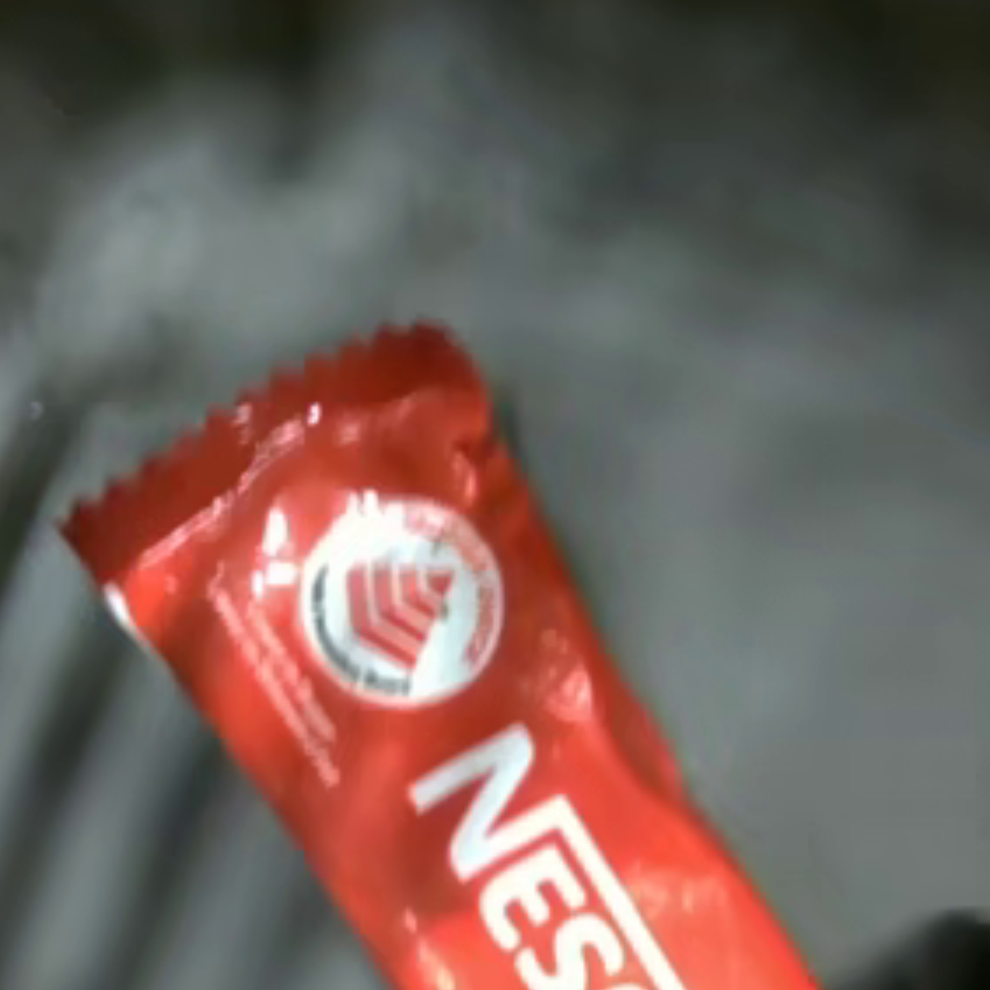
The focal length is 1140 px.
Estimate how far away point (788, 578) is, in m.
0.09
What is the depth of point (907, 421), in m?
0.09
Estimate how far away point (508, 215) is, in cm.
9.0
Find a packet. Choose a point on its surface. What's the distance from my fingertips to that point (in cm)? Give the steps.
Where the fingertips would meet: at (408, 987), depth ≈ 9.5 cm
Packet: at (320, 554), depth ≈ 8.8 cm
Ahead = object depth − fingertip depth = 8.8 − 9.5 = -0.7 cm
Right of the fingertips ≈ -0.7 cm
Down from the fingertips ≈ -3.6 cm
Distance = √(ahead² + right² + down²) = √((-0.7)² + (-0.7)² + (-3.6)²) = 3.7 cm
